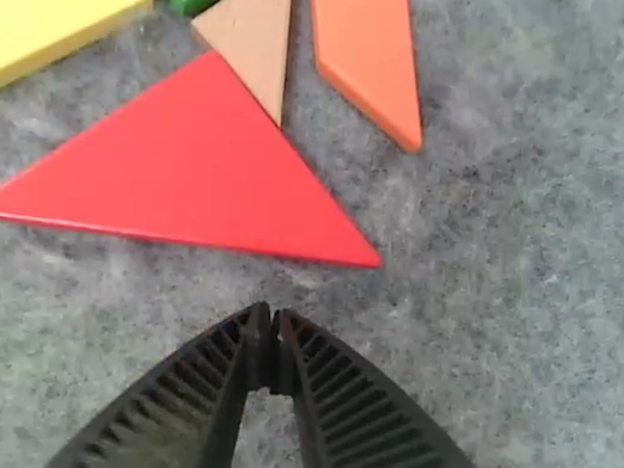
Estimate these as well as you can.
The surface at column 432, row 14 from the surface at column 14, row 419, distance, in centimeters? roughly 14.9 cm
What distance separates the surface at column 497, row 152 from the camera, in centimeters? roughly 15.2 cm
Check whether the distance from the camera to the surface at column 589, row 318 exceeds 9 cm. yes
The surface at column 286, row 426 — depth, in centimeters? roughly 13.3 cm
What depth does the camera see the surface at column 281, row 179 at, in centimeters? roughly 13.4 cm
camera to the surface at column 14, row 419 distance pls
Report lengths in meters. roughly 0.124 m
